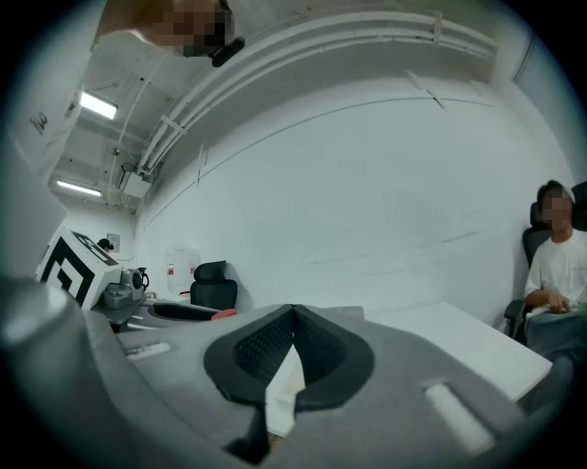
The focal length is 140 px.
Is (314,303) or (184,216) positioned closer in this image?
(314,303)

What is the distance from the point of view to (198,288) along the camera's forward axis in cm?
92.4

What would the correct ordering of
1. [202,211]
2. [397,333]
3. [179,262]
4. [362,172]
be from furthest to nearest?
1. [202,211]
2. [179,262]
3. [362,172]
4. [397,333]

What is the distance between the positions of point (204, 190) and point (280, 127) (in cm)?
95.8

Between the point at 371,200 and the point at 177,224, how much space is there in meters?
1.962

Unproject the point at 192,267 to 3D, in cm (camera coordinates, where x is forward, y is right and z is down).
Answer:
(108.5, -94.1, 31.3)

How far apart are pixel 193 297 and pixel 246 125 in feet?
5.565

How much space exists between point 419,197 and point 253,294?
45.58 inches

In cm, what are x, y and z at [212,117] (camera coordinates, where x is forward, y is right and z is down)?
(156.2, -126.2, -178.6)

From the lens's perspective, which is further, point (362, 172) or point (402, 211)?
point (362, 172)

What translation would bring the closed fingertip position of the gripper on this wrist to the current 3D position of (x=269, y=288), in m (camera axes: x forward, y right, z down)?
(0.726, -0.154, 0.289)

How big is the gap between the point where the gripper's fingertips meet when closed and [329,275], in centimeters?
65.9

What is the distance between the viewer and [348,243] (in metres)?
0.700

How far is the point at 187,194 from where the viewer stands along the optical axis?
4.530 feet

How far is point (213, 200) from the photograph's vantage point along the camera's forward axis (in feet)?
3.796

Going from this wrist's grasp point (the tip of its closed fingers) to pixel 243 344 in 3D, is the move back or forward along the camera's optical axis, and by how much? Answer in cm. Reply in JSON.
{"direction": "back", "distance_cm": 5.1}

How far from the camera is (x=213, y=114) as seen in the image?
157.6 centimetres

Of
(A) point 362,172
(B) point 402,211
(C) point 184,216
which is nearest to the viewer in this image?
(B) point 402,211

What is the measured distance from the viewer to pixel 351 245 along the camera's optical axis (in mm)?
693

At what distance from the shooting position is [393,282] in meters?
0.586

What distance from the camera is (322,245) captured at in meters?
0.751

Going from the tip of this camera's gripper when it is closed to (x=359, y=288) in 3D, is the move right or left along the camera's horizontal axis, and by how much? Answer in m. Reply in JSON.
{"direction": "right", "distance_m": 0.337}

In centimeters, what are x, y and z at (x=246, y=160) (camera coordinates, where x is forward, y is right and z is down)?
(106.6, -41.3, -62.6)

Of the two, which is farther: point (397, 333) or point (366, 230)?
point (366, 230)

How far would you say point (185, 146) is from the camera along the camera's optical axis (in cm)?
173.1

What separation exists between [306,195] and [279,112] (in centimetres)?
95.4

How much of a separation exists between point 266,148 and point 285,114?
41.0 centimetres
